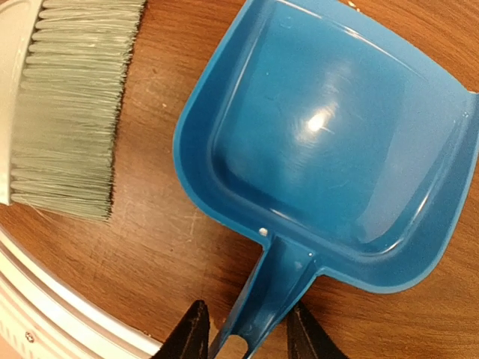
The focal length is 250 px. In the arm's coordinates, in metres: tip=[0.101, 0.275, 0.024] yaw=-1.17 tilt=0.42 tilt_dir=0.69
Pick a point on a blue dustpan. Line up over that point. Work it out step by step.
Blue dustpan: at (326, 138)
Where the gripper would land: (247, 313)
Error right in the picture ~ 0.033 m
Error up in the picture ~ 0.070 m
Picture right, in the arm's axes = (cos(yaw), sin(yaw)) = (cos(-1.17), sin(-1.17)) = (0.390, -0.921)
Picture up, in the arm's axes = (-sin(yaw), cos(yaw)) = (0.921, 0.390)
Move = error right * picture right + error up * picture up = 0.033 * (0.390, -0.921) + 0.070 * (0.921, 0.390) = (0.077, -0.003) m
Goal = tip + move = (0.101, 0.275) + (0.077, -0.003) = (0.178, 0.272) m
Distance to move = sqrt(0.077**2 + (-0.003)**2) = 0.077 m
Lined up before the move (within 0.02 m)? 0.077 >= 0.02, so no
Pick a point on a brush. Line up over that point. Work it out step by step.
Brush: at (65, 48)
Where the gripper would land: (247, 313)
Error right in the picture ~ -0.109 m
Error up in the picture ~ 0.134 m
Picture right, in the arm's axes = (cos(yaw), sin(yaw)) = (cos(-1.17), sin(-1.17)) = (0.390, -0.921)
Picture up, in the arm's axes = (-sin(yaw), cos(yaw)) = (0.921, 0.390)
Move = error right * picture right + error up * picture up = -0.109 * (0.390, -0.921) + 0.134 * (0.921, 0.390) = (0.081, 0.153) m
Goal = tip + move = (0.101, 0.275) + (0.081, 0.153) = (0.182, 0.428) m
Distance to move = sqrt(0.081**2 + 0.153**2) = 0.173 m
Lined up before the move (within 0.02 m)? 0.173 >= 0.02, so no
